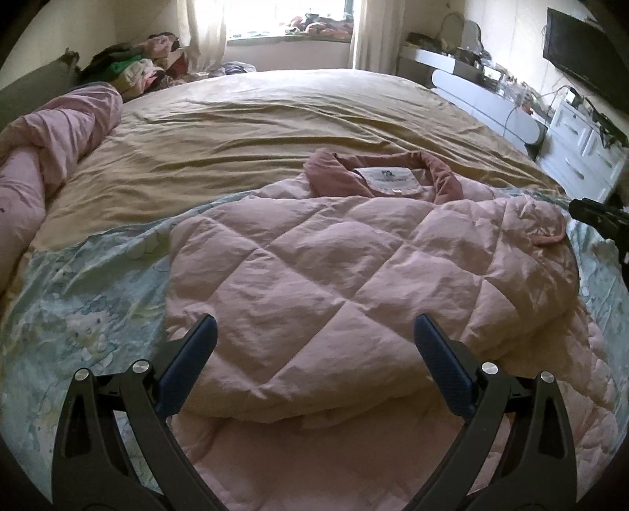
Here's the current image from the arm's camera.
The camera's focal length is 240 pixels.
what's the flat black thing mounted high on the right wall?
a TV

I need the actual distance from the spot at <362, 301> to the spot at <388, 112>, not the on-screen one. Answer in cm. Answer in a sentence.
It comes to 64.1 cm.

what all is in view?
A bed with tan and blue covers, a pink quilted jacket, piles of clothes, a window with curtains, white drawers, a wall TV and black gripper parts.

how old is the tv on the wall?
can't tell from the photo

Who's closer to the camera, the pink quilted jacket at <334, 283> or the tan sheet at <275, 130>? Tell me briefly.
Looks like the pink quilted jacket.

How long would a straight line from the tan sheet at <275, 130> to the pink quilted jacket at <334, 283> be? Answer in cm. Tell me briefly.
Just about 43.3 cm.

